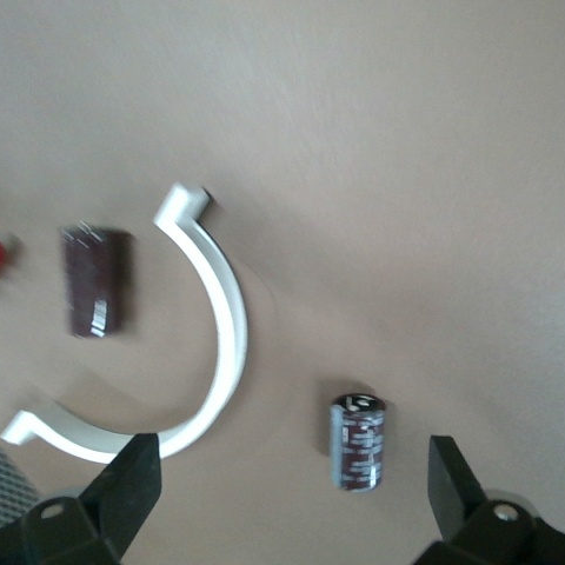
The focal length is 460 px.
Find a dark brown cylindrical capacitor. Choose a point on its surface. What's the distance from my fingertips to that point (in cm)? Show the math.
Where the fingertips would meet: pixel (294, 460), depth ≈ 16.4 cm
Dark brown cylindrical capacitor: pixel (357, 414), depth ≈ 25.0 cm
Ahead = object depth − fingertip depth = 25.0 − 16.4 = 8.6 cm
Right of the fingertips ≈ 2.9 cm
Down from the fingertips ≈ 0.8 cm
Distance = √(ahead² + right² + down²) = √(8.6² + 2.9² + 0.8²) = 9.1 cm
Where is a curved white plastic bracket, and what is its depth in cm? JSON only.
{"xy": [61, 429], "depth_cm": 28.4}
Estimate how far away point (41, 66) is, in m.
0.261
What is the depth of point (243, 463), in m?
0.289
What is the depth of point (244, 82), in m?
0.247
